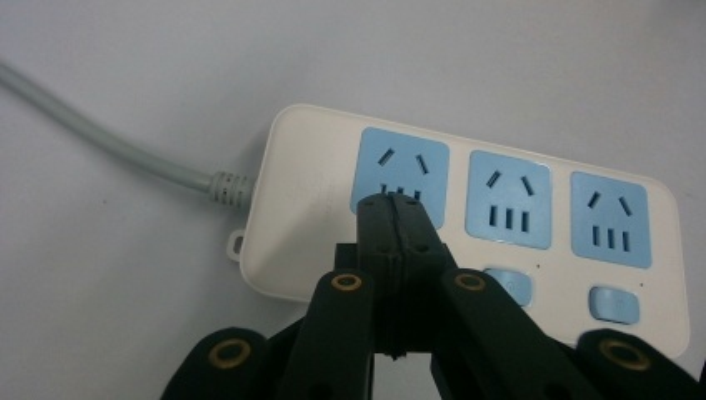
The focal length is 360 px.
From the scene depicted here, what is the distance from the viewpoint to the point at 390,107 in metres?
0.174

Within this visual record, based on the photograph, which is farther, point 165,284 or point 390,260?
point 165,284

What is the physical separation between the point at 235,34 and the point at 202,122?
1.89 inches

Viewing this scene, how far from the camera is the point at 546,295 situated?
129 mm

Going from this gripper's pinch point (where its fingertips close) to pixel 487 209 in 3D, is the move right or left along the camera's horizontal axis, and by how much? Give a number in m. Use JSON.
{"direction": "right", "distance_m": 0.040}

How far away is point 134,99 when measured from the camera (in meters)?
0.158

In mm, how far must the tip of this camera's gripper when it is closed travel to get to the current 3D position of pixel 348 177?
26

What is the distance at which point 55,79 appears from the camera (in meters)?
0.156

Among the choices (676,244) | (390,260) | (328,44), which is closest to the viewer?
(390,260)

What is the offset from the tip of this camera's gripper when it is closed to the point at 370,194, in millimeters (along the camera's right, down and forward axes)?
(-3, -10, 17)

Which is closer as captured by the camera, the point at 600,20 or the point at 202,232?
the point at 202,232

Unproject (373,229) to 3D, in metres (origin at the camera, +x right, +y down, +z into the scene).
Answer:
(0.005, 0.007, 0.087)

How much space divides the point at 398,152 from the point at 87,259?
0.419 ft

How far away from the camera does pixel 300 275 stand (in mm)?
121

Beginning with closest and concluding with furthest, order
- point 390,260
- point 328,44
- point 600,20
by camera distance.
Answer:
1. point 390,260
2. point 328,44
3. point 600,20

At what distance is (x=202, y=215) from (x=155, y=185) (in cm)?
2.3

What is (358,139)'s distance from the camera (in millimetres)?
135

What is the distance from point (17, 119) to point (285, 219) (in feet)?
0.410

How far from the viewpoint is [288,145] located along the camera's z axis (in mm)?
131

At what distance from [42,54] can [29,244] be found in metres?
0.084

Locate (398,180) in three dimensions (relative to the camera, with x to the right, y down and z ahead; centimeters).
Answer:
(1.7, -0.7, 13.3)

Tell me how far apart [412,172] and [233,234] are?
7.5 centimetres

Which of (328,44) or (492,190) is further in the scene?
(328,44)

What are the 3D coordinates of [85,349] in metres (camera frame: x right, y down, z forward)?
(-0.099, 0.055, 0.133)

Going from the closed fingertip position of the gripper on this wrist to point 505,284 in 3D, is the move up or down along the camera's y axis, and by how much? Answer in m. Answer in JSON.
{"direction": "down", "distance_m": 0.022}

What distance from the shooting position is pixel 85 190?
0.146 metres

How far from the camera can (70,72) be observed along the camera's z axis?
0.515 feet
